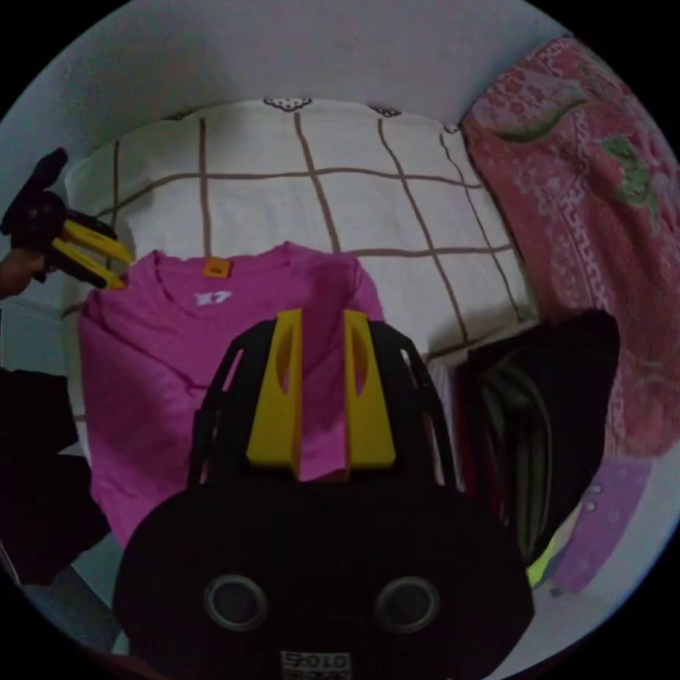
- closer: the spot at pixel column 409, row 213 or the spot at pixel column 259, row 253: The spot at pixel column 259, row 253
- proximity winner the spot at pixel column 504, row 254 vs the spot at pixel column 185, row 195: The spot at pixel column 185, row 195
- shallower of the spot at pixel column 326, row 201 and the spot at pixel column 231, row 310: The spot at pixel column 231, row 310
